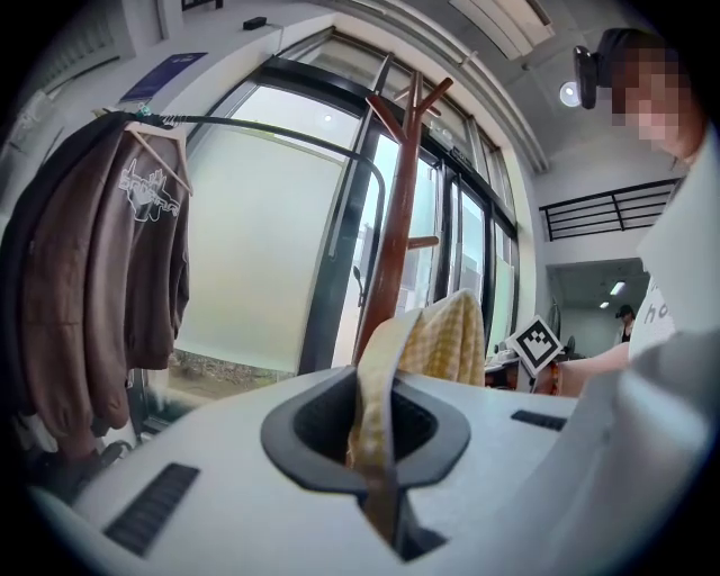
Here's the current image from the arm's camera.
Prompt: Range to the spot at <410, 155>? Use a full sentence.
Response: The estimated depth of the spot at <410, 155> from the camera is 20.8 cm.

Prompt: In the actual world, the spot at <303, 270> is how far from the spot at <380, 129>? Reply in plain English.
Response: Straight-line distance, the spot at <303, 270> to the spot at <380, 129>: 124.8 cm.

Prompt: How far away does the spot at <380, 129> sit from the point where this was shot? Use a full sentence.
Response: The spot at <380, 129> lies at roughly 105.4 cm from the camera.

Prompt: Compute the depth of the spot at <468, 245> in camera coordinates. Use a full sentence.
Response: Seen from the camera, the spot at <468, 245> lies at a depth of 141.6 cm.

Prompt: Depth order question: does the spot at <303, 270> come after the spot at <385, 241> going away from the camera? (Y/N)
Response: Y.

